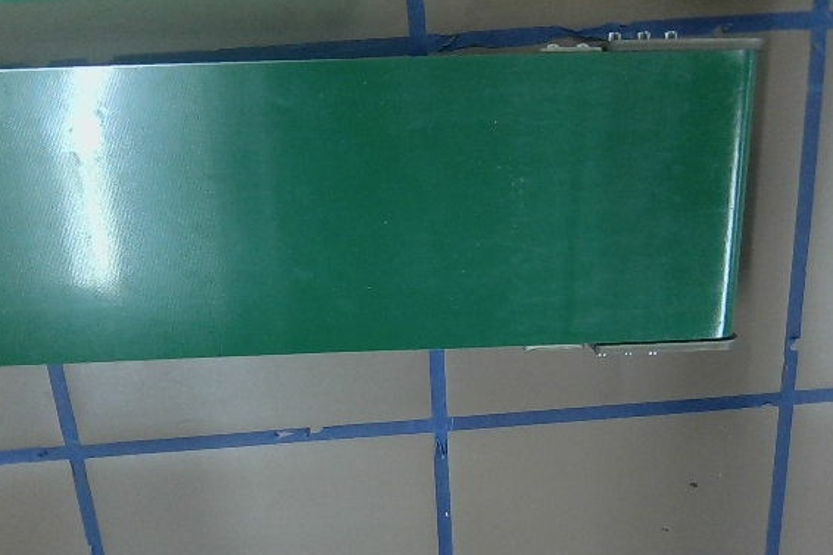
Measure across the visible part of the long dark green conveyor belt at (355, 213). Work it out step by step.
True size ~ 14.6 cm
Edge pixels: (351, 60), (360, 350)
Size in the image = sqrt((360 - 351)**2 + (350 - 60)**2) = 290 px
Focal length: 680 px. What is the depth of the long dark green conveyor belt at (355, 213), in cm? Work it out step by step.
Distance from the camera = focal length * true size / size in the image = 680 * 14.6 / 290 = 34.2 cm
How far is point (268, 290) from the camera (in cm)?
36.1
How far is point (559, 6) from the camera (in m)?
0.393
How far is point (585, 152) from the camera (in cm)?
34.9
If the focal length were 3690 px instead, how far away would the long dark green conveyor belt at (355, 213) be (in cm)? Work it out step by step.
Distance from the camera = focal length * true size / size in the image = 3690 * 14.6 / 290 = 185.8 cm
